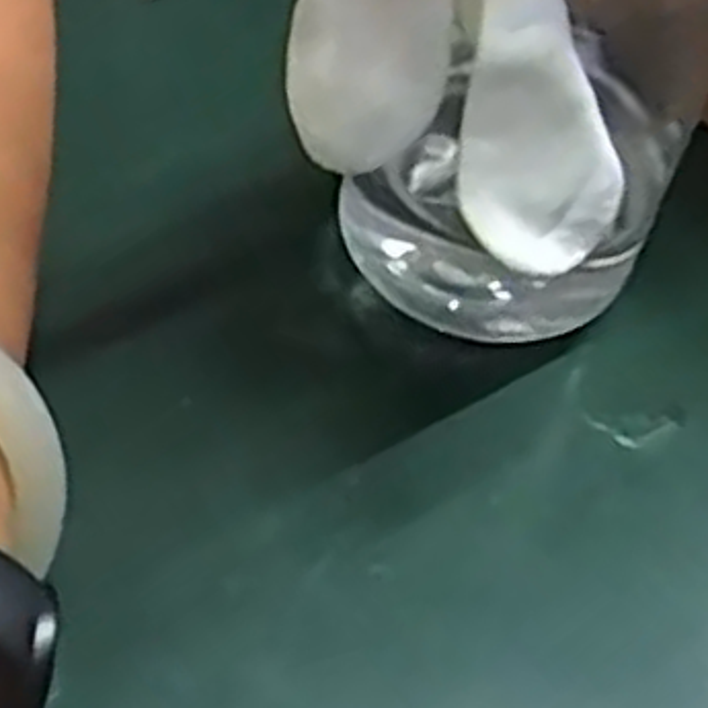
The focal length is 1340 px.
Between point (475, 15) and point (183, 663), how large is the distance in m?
0.122

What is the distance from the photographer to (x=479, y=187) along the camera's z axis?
8.47 inches

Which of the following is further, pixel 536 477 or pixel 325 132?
pixel 536 477

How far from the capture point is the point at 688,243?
0.312 metres

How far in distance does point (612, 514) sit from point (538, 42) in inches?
4.45

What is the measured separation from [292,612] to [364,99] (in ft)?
0.310

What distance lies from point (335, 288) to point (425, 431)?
39 mm

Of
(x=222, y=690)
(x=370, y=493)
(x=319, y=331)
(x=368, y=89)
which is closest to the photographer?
(x=368, y=89)

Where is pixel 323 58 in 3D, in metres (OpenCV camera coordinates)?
(-0.005, -0.049, 0.219)

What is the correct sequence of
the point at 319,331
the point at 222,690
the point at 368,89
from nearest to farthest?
1. the point at 368,89
2. the point at 222,690
3. the point at 319,331

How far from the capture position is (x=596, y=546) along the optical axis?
0.900 feet

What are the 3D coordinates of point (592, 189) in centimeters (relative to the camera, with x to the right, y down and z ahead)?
(3.7, -2.6, 21.4)

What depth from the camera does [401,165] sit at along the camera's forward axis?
0.918 ft

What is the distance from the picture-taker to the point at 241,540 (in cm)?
25.9

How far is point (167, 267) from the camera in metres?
0.321

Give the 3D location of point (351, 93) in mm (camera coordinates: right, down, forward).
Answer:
(0, -43, 220)

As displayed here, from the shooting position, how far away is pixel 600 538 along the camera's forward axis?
0.276m

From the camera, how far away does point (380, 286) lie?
0.291m

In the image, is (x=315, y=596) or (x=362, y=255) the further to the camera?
(x=362, y=255)

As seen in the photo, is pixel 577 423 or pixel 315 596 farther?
pixel 577 423

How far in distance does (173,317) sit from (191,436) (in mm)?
41

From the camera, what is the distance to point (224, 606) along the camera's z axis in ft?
0.820
